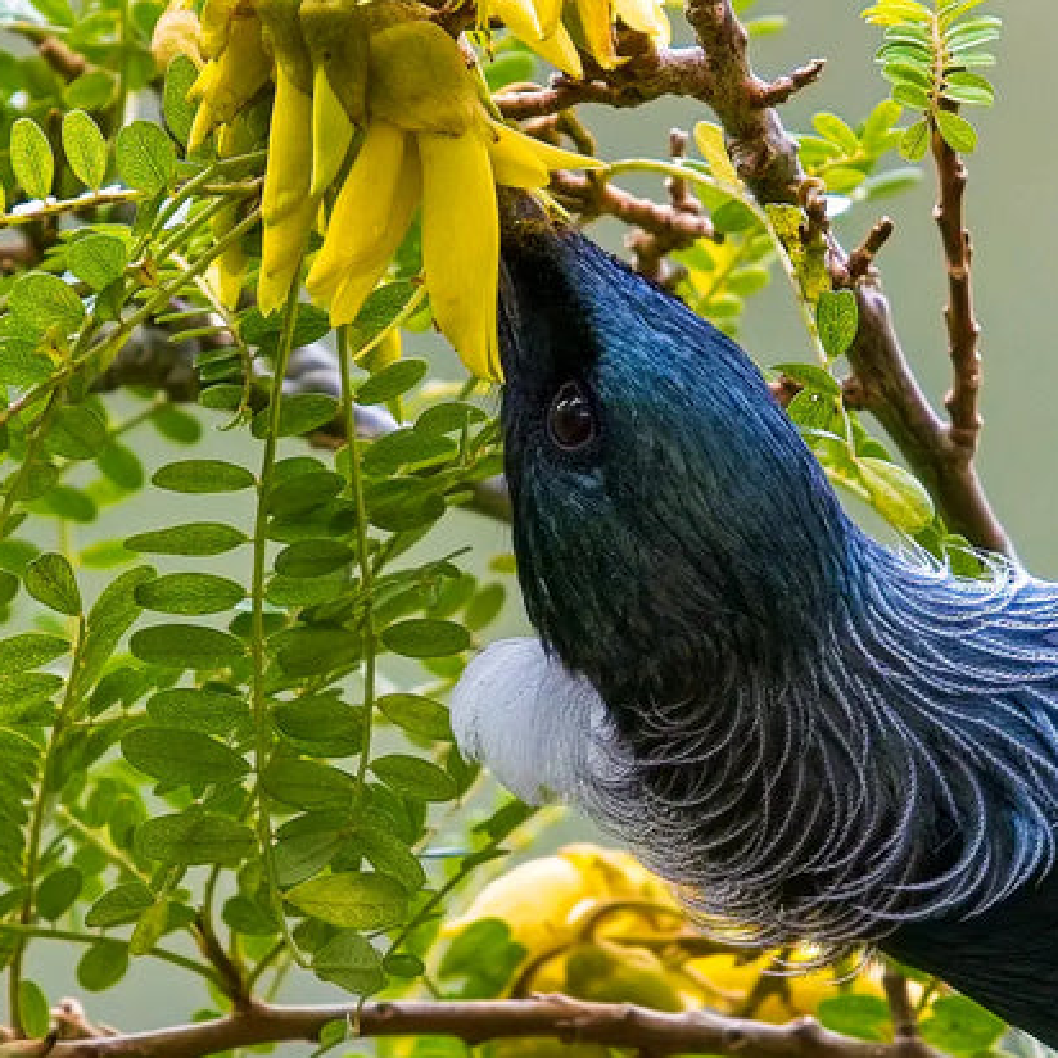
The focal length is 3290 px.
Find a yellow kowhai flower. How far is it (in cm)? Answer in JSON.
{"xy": [430, 178], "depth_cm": 32.8}
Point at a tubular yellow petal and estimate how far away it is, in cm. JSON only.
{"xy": [463, 245], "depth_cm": 33.0}
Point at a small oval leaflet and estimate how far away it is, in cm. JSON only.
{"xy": [353, 900], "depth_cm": 37.3}
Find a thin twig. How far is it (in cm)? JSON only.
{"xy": [959, 296], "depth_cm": 40.2}
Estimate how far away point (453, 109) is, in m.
0.32
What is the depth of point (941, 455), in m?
0.42
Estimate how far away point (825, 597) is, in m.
0.37
